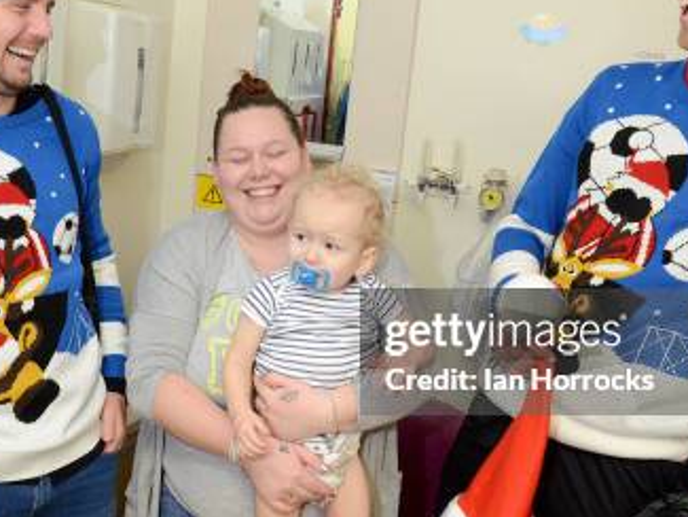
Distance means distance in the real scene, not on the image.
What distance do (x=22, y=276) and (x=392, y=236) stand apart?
64.1 inches

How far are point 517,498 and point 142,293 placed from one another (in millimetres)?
849

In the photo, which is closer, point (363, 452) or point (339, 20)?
point (363, 452)

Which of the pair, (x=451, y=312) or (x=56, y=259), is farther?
(x=451, y=312)

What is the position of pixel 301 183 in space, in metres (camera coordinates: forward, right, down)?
(1.70, -0.09, -0.16)

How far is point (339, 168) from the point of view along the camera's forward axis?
168cm

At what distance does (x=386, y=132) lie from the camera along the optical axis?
2799 millimetres

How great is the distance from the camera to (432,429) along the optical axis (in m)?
2.31

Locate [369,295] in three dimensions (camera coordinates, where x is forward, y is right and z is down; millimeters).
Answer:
(1681, 48, 74)

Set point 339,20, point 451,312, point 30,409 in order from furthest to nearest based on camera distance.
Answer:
point 339,20 → point 451,312 → point 30,409

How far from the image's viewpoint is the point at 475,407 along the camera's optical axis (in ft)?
5.74

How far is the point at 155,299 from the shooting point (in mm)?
1700

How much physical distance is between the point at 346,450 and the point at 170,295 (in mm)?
479

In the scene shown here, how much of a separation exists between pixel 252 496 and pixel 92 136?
32.9 inches

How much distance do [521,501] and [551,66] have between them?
159cm

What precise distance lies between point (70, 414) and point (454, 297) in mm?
1038

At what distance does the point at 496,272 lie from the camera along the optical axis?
1.66m

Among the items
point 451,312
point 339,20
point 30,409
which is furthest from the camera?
point 339,20

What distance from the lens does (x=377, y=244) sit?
1682 mm

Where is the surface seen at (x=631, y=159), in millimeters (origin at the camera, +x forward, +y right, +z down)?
(1593, 537, -189)

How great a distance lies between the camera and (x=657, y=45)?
2527mm

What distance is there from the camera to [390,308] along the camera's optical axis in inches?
67.3

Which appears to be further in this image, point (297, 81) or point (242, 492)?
point (297, 81)
